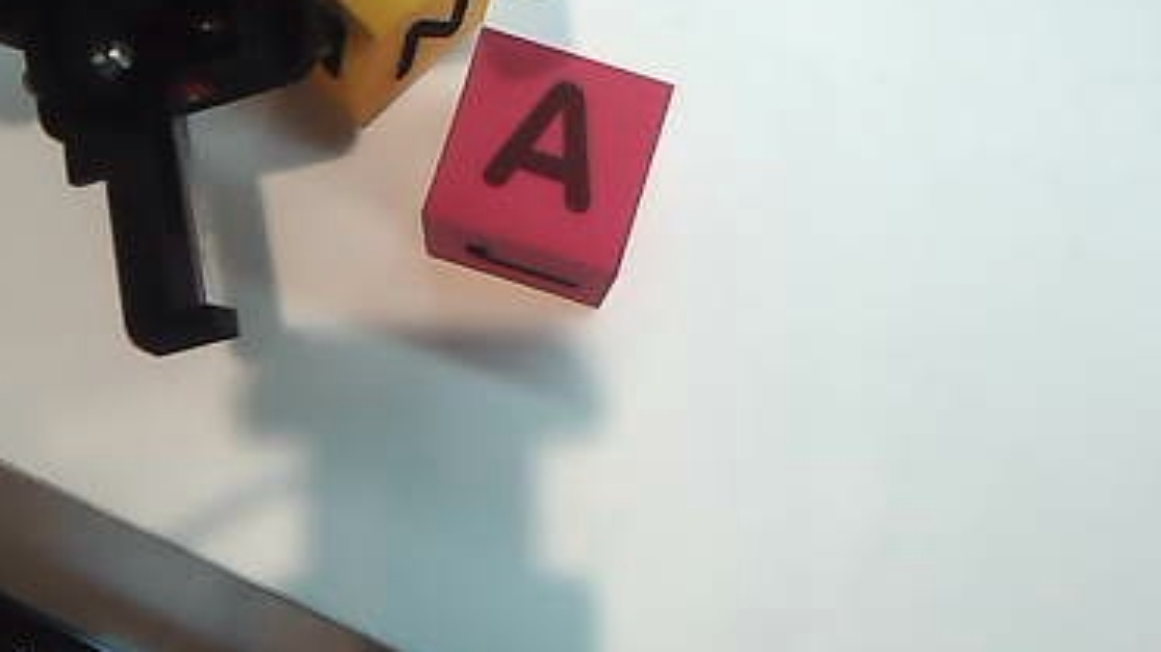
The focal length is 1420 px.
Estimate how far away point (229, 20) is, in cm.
25.3
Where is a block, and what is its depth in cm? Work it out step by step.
Pixel: (553, 138)
Edges: (509, 279), (578, 56)
Size in pixels = √((578 − 509)² + (279 − 56)²) = 233 px
True size ≈ 6.2 cm
Distance = focal length × true size ÷ size in pixels = 1420 × 6.2 ÷ 233 = 37.8 cm
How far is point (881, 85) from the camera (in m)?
0.407
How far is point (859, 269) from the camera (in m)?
0.396
